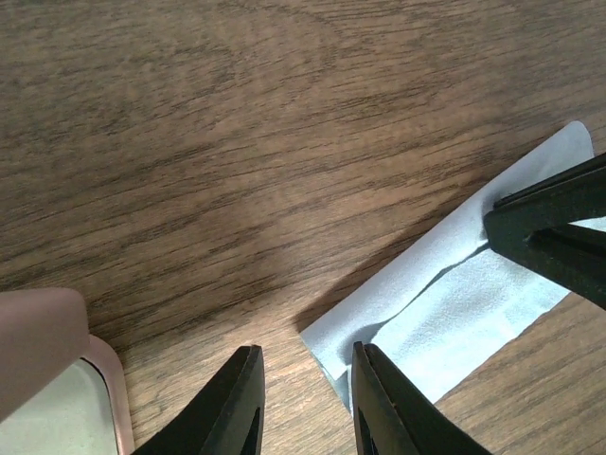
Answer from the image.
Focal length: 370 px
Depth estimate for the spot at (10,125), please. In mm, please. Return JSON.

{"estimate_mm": 99}

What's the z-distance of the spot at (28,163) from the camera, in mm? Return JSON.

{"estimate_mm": 101}

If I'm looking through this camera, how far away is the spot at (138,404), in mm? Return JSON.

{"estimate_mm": 115}

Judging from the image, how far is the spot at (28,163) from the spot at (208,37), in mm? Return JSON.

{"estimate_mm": 62}

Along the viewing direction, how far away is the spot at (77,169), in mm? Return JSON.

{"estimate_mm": 104}

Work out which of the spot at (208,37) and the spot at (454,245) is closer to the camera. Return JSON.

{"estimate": "spot at (208,37)"}

